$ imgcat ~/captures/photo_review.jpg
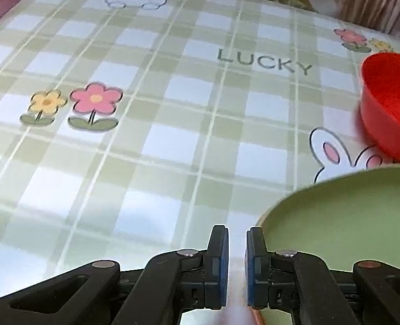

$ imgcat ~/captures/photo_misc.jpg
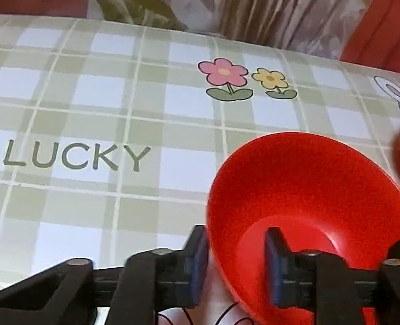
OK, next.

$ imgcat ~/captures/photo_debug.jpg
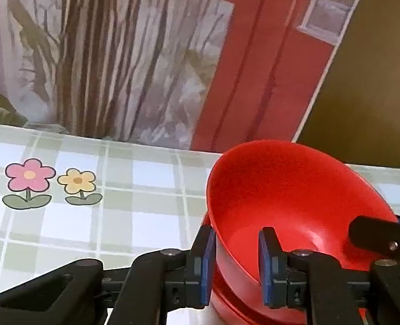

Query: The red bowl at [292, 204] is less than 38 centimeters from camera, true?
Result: Yes.
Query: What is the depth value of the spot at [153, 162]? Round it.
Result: 32 centimeters.
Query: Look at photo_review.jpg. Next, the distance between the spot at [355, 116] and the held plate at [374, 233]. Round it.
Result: 13 centimeters.
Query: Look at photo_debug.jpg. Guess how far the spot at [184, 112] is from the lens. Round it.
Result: 35 centimeters.
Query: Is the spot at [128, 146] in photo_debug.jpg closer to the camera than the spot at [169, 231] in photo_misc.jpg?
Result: No.
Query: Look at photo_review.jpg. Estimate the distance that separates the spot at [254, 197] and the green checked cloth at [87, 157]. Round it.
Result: 11 centimeters.
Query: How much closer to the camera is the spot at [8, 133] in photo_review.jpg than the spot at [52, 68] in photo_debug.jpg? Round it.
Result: 6 centimeters.
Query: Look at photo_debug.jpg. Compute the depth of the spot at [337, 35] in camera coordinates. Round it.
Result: 30 centimeters.
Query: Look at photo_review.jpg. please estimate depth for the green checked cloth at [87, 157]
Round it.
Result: 25 centimeters.
